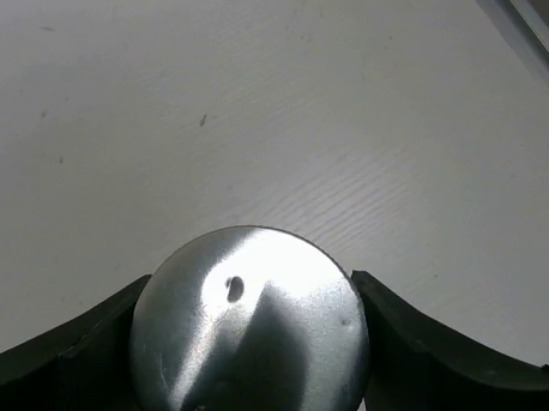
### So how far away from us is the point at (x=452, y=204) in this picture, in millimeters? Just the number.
271

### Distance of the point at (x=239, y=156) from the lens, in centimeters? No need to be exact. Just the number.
28

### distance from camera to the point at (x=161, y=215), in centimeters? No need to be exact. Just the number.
27

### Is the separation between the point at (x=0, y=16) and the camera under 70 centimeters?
Yep

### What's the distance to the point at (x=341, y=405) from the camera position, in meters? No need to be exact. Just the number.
0.10

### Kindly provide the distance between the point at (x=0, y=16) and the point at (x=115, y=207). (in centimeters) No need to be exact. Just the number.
15

